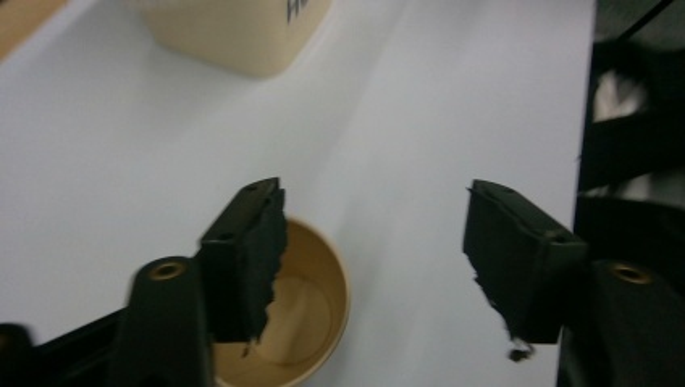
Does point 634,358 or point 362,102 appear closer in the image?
point 634,358

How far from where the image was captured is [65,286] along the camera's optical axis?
23.2cm

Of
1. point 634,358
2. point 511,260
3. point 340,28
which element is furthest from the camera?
point 340,28

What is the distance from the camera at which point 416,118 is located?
0.29 meters

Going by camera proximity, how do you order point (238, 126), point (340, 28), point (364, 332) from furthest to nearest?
1. point (340, 28)
2. point (238, 126)
3. point (364, 332)

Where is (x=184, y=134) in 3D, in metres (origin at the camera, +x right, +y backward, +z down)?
(-0.129, -0.286, -0.049)

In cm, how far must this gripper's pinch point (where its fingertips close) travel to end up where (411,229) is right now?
14.6

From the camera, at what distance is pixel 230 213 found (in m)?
0.08

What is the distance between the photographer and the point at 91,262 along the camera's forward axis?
0.24 meters

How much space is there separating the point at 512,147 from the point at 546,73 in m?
0.10

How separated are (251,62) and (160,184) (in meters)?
0.12

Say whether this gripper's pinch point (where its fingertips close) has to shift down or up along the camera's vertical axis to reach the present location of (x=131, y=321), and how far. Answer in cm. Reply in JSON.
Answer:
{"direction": "down", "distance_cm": 1.9}

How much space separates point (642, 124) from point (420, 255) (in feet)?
0.70

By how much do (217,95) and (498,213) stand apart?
0.28 meters

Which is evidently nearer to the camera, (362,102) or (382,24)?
(362,102)

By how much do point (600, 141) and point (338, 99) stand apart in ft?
0.73

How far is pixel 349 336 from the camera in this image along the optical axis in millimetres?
219

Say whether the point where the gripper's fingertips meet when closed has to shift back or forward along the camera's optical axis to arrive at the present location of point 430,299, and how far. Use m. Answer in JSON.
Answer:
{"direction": "forward", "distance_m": 0.118}

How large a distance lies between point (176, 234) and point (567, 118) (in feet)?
1.06

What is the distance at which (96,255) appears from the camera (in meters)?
0.24

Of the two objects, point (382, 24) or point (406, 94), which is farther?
point (382, 24)

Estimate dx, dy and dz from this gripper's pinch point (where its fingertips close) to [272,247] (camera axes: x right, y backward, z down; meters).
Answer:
(-0.028, 0.020, 0.012)

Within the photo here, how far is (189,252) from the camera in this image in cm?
24.3

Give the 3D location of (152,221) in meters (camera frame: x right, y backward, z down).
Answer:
(-0.137, -0.252, 0.020)

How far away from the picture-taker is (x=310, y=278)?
9.09 inches

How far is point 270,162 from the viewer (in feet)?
0.90

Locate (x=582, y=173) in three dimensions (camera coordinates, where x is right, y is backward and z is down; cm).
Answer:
(19.9, -28.8, -1.7)
